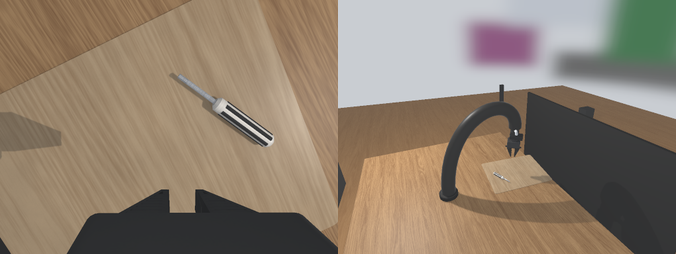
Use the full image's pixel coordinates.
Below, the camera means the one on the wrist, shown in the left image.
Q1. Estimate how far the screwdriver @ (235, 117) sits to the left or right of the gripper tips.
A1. 5.9 centimetres to the right to line up with the screwdriver @ (235, 117).

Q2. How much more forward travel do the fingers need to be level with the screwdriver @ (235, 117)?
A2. 11.1 centimetres in the pointing direction.

